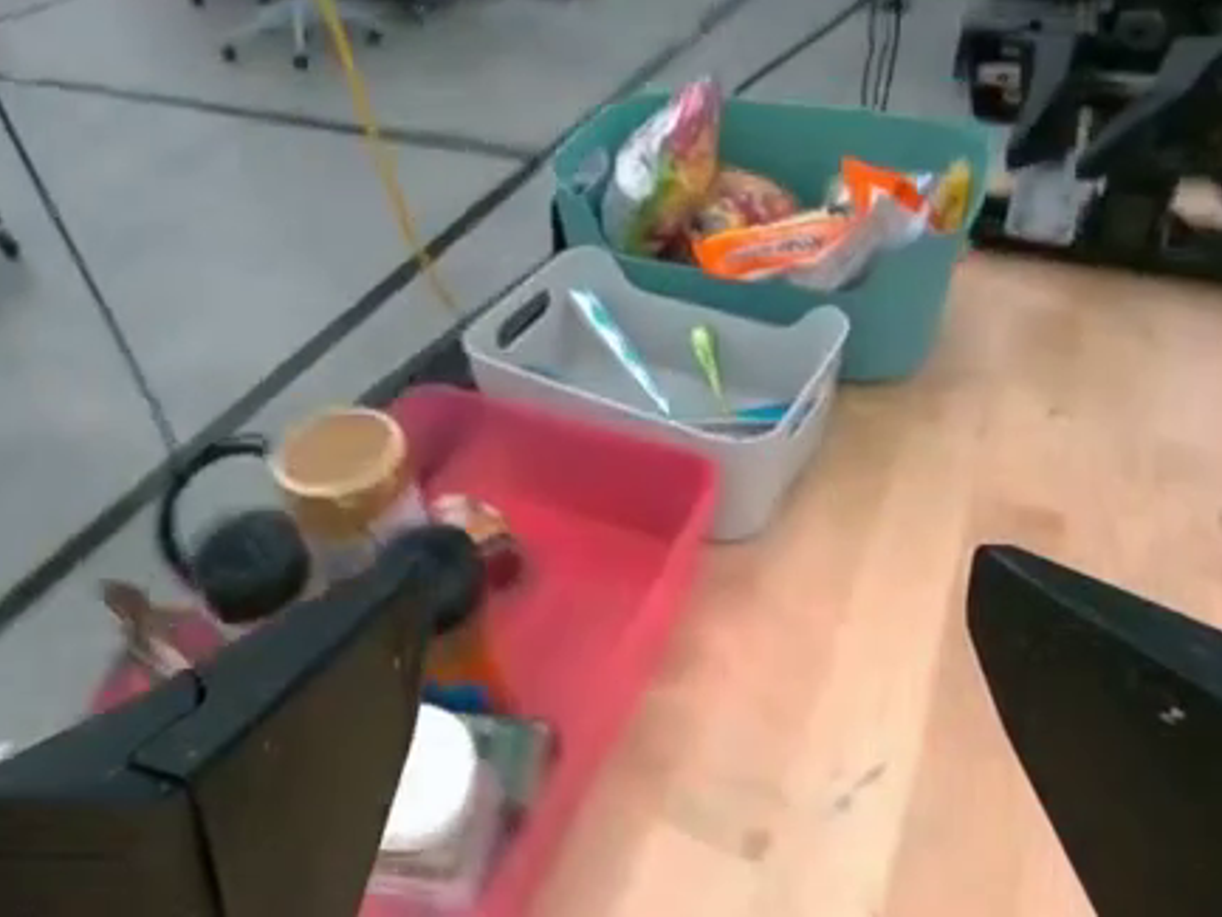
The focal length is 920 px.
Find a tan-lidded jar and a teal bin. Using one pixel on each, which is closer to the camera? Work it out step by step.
Tan-lidded jar: at (340, 455), depth ~ 39.8 cm
Teal bin: at (785, 139), depth ~ 67.1 cm
Compare the depths: 39.8 < 67.1
Answer: tan-lidded jar
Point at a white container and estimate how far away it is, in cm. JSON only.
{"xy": [774, 365], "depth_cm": 56.2}
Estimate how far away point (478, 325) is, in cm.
53.4
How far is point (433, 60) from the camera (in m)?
3.684
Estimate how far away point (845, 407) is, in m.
0.580
